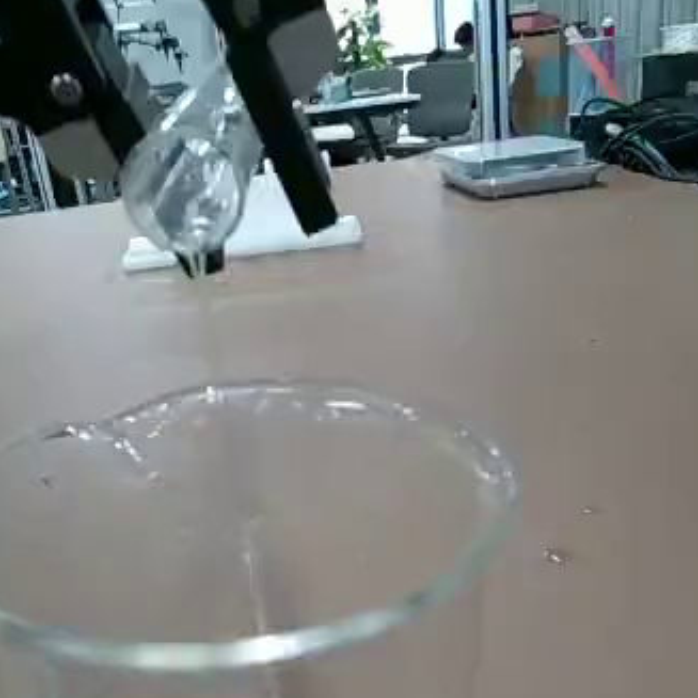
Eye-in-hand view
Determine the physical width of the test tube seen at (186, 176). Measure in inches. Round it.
I'd put it at 1 inch.

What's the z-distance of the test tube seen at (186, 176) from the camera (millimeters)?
Roughly 192 millimeters from the viewpoint.

